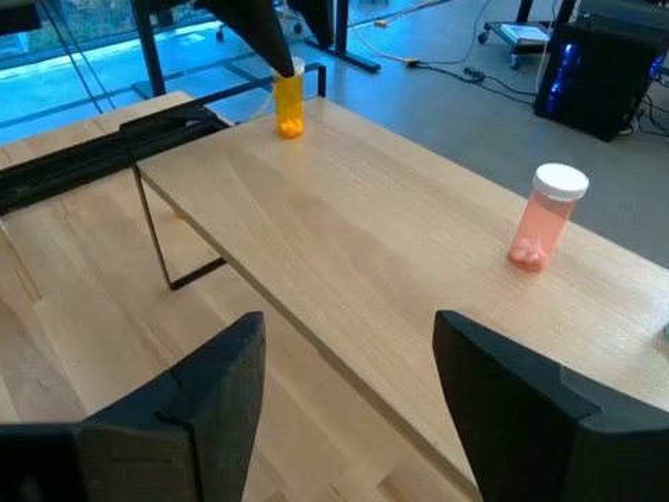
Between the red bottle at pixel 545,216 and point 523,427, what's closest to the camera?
point 523,427
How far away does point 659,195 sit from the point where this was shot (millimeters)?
about 2039 millimeters
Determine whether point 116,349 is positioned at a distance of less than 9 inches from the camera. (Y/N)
N
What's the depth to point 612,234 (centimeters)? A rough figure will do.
about 182 centimeters
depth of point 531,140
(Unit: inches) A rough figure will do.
about 94 inches
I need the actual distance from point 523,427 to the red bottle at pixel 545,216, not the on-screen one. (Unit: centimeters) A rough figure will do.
about 21 centimeters
